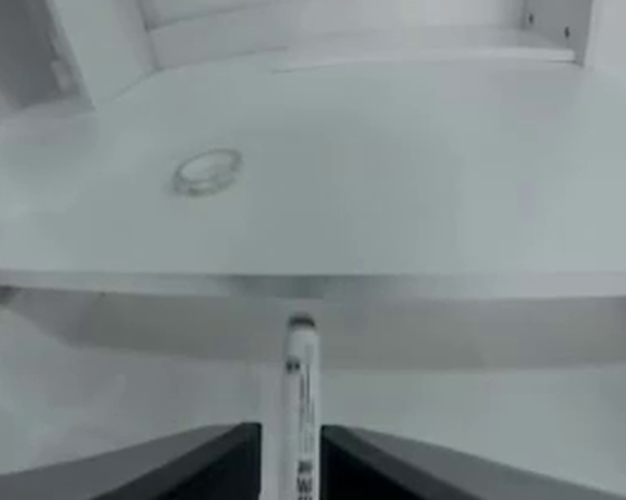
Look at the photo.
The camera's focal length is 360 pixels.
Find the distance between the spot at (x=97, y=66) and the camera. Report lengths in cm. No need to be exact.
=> 49 cm
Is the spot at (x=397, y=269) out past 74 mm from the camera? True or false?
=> True
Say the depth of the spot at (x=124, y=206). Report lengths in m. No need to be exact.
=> 0.23 m
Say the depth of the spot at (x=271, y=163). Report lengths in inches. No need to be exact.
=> 10 in
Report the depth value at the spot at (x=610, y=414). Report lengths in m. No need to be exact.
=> 0.23 m
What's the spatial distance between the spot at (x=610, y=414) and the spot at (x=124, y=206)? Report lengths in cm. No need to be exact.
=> 40 cm
